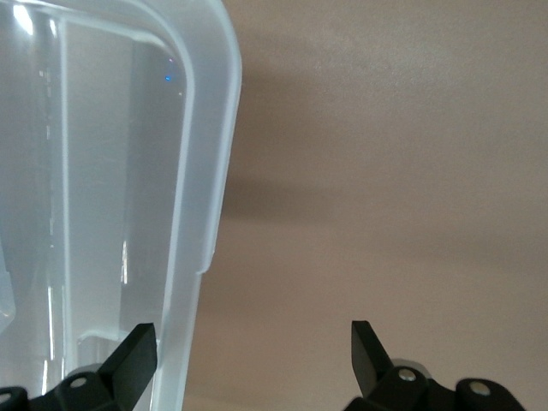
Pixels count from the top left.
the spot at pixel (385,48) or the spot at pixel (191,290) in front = the spot at pixel (191,290)
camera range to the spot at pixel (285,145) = 29.1 centimeters
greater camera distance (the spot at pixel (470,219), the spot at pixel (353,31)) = the spot at pixel (470,219)
